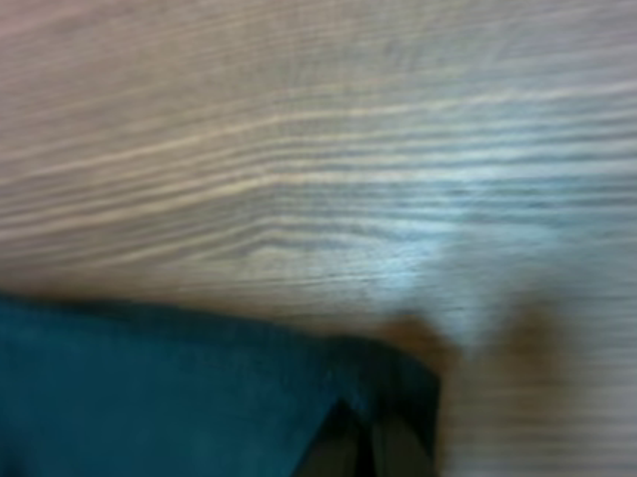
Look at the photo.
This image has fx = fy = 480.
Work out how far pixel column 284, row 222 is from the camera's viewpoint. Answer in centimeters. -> About 15.5 centimetres
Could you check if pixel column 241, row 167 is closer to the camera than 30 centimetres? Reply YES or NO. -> YES
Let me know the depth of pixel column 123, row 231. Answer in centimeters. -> About 17.5 centimetres
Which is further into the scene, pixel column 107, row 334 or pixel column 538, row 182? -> Pixel column 107, row 334
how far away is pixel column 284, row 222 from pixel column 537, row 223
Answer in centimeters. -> About 7.6 centimetres
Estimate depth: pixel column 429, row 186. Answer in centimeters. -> About 14.0 centimetres
